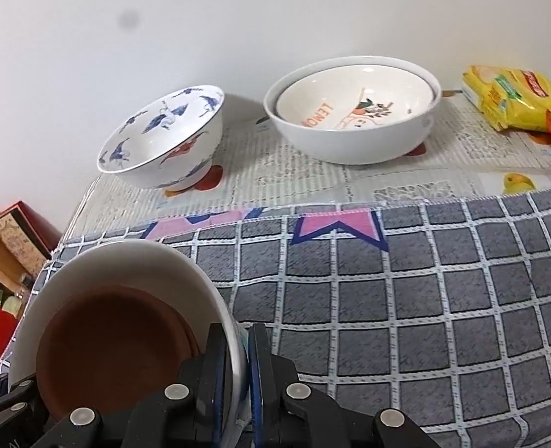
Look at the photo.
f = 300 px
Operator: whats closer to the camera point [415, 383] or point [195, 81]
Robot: Point [415, 383] is in front.
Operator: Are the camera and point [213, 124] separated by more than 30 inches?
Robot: nope
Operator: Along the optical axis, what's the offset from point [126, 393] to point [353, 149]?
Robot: It's 6.2 inches farther away.
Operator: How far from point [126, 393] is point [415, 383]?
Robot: That's roughly 6.7 inches.
